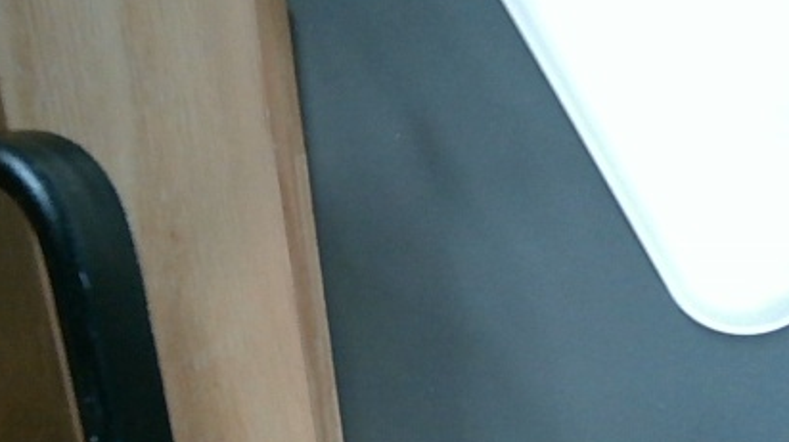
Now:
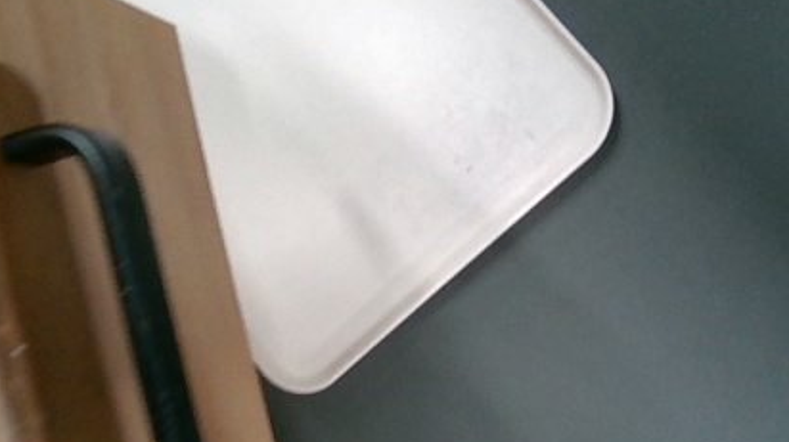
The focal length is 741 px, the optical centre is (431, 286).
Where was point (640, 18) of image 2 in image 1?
out of view
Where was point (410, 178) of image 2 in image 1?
out of view
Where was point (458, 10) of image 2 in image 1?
out of view
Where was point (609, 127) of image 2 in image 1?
out of view
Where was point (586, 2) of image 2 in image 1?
out of view
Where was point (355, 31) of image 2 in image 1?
out of view
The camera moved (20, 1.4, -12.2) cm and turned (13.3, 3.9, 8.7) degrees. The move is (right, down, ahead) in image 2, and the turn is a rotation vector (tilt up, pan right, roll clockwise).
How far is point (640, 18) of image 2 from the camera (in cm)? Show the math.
Same point in image 1: out of view, so can't triangulate
Estimated depth ≈ 39.5 cm
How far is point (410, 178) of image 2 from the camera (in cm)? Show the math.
Same point in image 1: out of view, so can't triangulate
Estimated depth ≈ 43.7 cm
